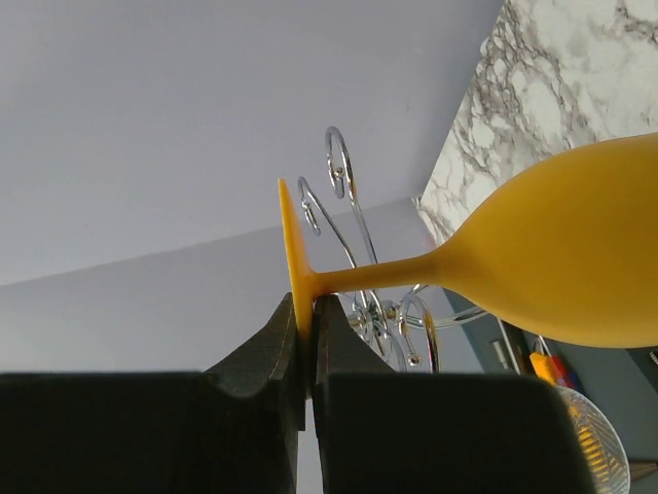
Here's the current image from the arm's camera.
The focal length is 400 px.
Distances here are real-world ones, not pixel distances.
Find the distance between the spot at (218, 62) and the spot at (589, 245).
50.3 cm.

For the log: distance between the spot at (384, 55) and the spot at (115, 357)?
64.1 cm.

Depth to the spot at (585, 127), please.
44.2 cm.

Find the real distance, not the image one, between the spot at (585, 127) and the spot at (499, 202).
39.1 cm.

If I'm looking through this camera, how far away is the spot at (115, 357)?
67.1 cm.

What depth does the camera see the spot at (499, 202) at?
14.3 cm.

Can you tell me whether the spot at (218, 62) or the spot at (488, 193) is closer to the camera?
The spot at (218, 62).

Is the camera closer to the spot at (384, 55) than to the spot at (589, 245)?
No.

